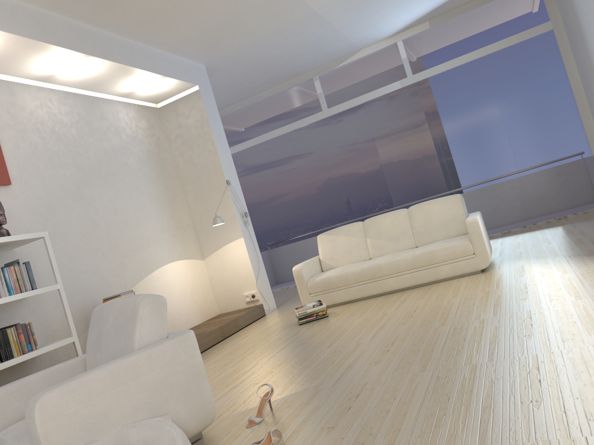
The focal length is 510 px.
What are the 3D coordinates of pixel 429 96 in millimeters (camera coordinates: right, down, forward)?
(2145, -2042, 8325)

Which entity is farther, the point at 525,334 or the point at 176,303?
the point at 176,303

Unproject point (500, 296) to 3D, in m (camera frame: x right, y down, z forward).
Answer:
(1.59, 0.58, 4.01)

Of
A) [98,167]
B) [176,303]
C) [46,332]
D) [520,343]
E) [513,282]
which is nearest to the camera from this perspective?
[520,343]

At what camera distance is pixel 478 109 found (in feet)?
26.4

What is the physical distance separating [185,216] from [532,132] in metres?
5.31

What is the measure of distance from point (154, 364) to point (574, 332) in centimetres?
219

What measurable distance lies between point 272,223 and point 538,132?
7370 mm

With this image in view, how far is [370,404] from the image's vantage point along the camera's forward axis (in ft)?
8.38

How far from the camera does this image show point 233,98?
9.23 meters

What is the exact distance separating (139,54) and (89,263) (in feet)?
8.06

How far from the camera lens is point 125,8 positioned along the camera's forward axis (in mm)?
5151

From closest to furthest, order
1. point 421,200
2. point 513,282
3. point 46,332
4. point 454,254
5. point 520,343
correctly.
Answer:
point 520,343 → point 513,282 → point 46,332 → point 454,254 → point 421,200

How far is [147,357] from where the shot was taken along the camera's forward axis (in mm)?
2561

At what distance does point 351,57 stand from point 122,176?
179 inches

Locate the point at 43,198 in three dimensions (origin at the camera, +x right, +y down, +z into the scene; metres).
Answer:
(-2.49, -0.24, 5.04)

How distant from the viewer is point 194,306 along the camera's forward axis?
6.71 meters

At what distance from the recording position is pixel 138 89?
6.47 metres

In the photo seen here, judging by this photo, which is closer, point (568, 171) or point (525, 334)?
point (525, 334)

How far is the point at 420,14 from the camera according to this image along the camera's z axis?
7787 mm

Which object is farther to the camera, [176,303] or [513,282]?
[176,303]

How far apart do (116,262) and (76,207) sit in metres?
0.74

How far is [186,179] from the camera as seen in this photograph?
7.16 metres
